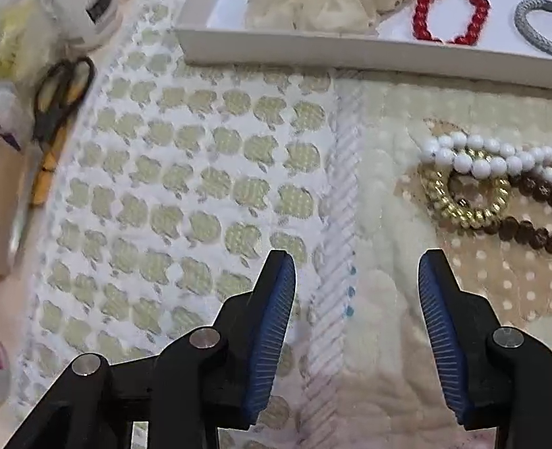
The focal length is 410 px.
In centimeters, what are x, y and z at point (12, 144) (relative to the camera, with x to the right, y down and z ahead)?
(-19.8, -4.7, 25.1)

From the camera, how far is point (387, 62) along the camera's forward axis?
8.36 inches

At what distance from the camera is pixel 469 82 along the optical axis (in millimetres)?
212

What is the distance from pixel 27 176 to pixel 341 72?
22.9cm

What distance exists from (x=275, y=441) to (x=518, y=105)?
0.227m

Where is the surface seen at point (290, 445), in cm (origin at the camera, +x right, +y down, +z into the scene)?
(0.2, 10.3, 17.0)

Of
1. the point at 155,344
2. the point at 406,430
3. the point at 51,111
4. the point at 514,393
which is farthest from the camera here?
the point at 51,111

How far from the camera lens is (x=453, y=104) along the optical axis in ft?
0.688

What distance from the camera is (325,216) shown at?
0.203 metres

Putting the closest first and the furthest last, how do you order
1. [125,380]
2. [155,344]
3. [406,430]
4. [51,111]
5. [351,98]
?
[125,380] < [406,430] < [155,344] < [351,98] < [51,111]

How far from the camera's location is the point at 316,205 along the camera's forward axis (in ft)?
0.677

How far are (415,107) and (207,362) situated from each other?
18.9cm

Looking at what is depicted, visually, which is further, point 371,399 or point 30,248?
point 30,248

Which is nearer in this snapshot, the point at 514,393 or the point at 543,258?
the point at 514,393

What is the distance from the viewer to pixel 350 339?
7.13 inches

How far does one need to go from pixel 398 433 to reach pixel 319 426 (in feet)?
0.117

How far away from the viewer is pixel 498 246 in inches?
7.07

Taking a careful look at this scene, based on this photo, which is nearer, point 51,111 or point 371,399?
point 371,399

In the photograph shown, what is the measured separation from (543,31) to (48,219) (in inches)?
14.03

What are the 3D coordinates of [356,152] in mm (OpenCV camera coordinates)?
(43, -38, 212)

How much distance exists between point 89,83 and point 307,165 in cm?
17.8

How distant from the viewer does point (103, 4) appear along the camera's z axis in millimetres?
267

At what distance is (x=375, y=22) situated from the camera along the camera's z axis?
0.734ft
